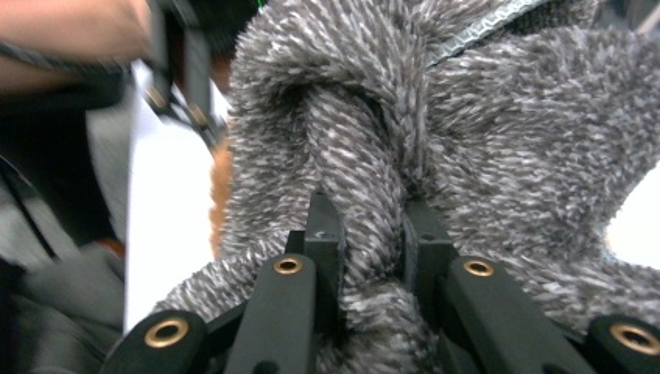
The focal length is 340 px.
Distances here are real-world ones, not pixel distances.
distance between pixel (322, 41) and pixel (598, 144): 3.3 inches.
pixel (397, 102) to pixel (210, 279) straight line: 2.6 inches.
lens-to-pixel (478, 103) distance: 4.0 inches.
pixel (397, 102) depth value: 3.2 inches.
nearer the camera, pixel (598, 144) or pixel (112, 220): Pixel (598, 144).
